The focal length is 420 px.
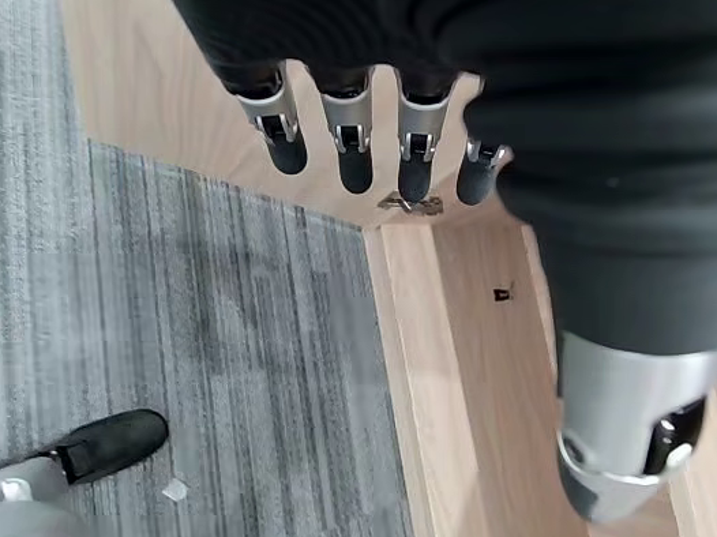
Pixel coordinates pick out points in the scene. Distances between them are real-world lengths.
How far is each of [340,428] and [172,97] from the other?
1.648ft

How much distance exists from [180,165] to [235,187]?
0.09 meters

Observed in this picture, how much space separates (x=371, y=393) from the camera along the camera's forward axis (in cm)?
71.2

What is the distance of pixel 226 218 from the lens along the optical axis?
0.67 meters

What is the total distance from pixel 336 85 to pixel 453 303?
64.2 cm

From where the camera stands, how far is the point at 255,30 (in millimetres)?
82

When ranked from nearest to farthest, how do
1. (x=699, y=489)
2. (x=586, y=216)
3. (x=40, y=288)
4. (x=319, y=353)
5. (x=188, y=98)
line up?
(x=586, y=216) < (x=699, y=489) < (x=188, y=98) < (x=40, y=288) < (x=319, y=353)

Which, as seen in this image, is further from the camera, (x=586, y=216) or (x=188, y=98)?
(x=188, y=98)

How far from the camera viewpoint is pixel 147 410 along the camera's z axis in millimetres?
564

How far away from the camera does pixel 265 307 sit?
0.67m

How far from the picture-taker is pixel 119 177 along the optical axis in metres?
0.62

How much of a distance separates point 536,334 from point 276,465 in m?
0.53

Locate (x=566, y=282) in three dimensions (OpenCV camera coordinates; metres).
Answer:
(0.033, 0.002, 0.067)

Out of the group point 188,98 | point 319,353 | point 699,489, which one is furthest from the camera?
point 319,353

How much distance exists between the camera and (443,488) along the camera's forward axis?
0.65 m

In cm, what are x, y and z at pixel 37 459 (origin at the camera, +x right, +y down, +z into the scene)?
(-34.4, 20.7, 47.6)

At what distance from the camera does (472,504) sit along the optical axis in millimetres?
666

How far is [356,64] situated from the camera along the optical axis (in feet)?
0.28

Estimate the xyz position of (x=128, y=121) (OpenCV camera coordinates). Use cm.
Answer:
(-27.0, -17.2, 54.6)

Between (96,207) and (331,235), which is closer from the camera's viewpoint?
(96,207)

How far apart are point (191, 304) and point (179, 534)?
0.30 meters

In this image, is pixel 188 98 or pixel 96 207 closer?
pixel 188 98

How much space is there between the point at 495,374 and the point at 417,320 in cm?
18.4
